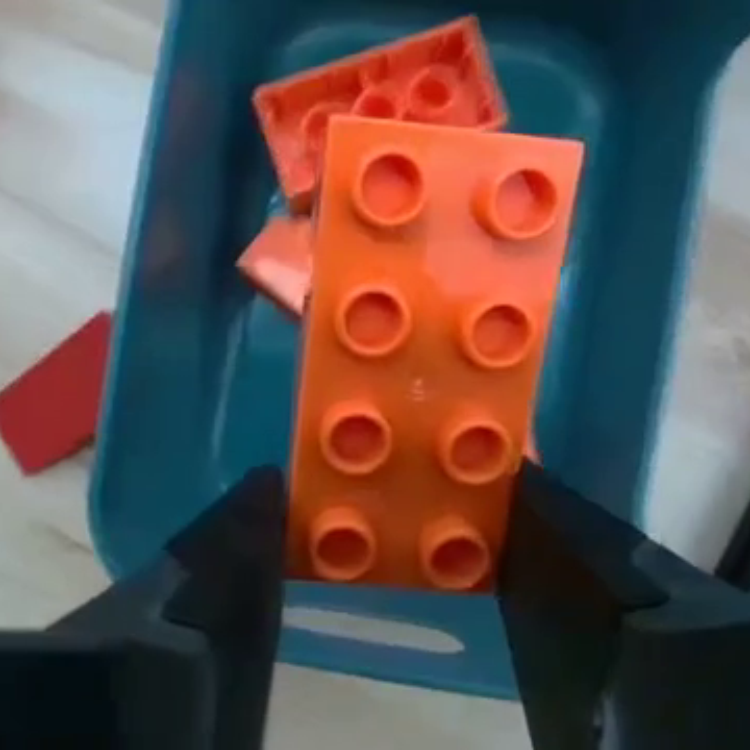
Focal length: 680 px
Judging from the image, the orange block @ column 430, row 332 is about 6.1 cm long.
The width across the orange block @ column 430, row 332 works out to 3.1 cm.
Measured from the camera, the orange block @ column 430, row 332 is 8.7 cm away.
